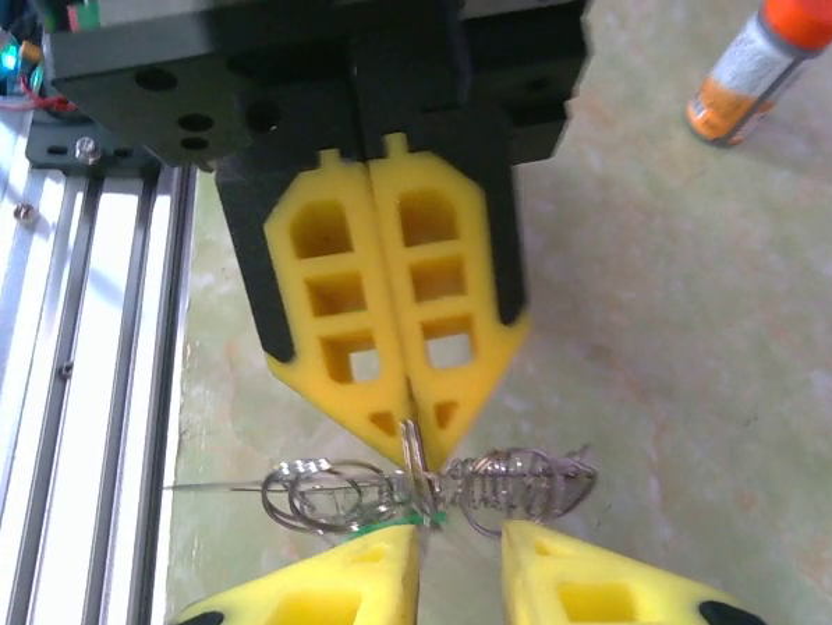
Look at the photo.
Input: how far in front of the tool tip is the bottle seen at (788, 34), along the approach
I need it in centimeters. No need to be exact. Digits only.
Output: 32
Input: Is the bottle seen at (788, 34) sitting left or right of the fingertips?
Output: right
